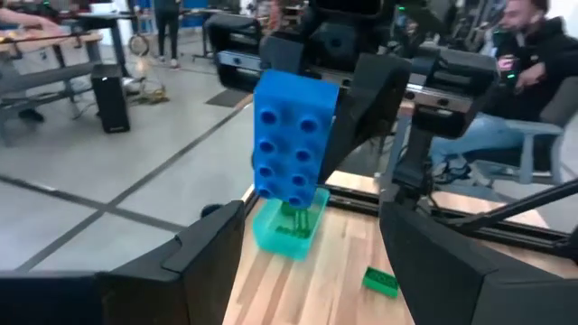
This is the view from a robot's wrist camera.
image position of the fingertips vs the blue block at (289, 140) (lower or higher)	Lower.
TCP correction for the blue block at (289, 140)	1.1 cm left, 2.3 cm up.
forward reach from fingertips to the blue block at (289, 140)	2.3 cm.
